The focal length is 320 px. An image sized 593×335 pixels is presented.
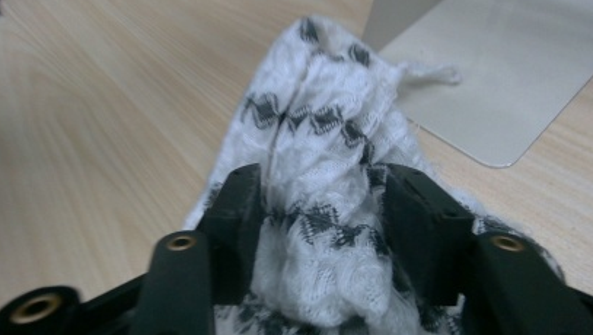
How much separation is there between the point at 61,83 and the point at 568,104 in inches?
11.08

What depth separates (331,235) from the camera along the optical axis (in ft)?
0.275

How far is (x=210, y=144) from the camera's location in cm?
15.7

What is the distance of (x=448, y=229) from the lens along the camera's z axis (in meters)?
0.067

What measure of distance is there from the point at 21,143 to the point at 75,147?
39 mm

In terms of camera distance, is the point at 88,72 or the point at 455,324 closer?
the point at 455,324

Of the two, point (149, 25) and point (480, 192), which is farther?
point (149, 25)

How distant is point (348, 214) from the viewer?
8.8 cm

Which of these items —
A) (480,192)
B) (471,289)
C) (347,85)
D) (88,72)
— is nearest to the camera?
(471,289)

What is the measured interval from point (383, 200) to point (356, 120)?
26mm

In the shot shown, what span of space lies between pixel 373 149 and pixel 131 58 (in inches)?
7.13

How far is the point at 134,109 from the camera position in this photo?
179 mm

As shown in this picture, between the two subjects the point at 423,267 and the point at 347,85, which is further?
the point at 347,85

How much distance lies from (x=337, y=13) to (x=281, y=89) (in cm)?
12.0

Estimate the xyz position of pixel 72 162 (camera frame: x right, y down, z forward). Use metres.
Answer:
(-0.119, -0.003, 0.166)

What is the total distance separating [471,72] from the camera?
15.4 centimetres

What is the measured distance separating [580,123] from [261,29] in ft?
0.558

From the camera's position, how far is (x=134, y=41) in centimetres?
21.7

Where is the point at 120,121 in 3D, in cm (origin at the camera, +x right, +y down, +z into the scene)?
(-9.9, -2.6, 17.7)

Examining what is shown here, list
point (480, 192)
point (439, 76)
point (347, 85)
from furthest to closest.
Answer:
point (439, 76)
point (480, 192)
point (347, 85)

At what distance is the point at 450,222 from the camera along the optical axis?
6.6 cm

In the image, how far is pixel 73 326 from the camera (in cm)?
5.2

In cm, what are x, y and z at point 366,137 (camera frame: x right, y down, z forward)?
(2.2, -0.9, 9.9)
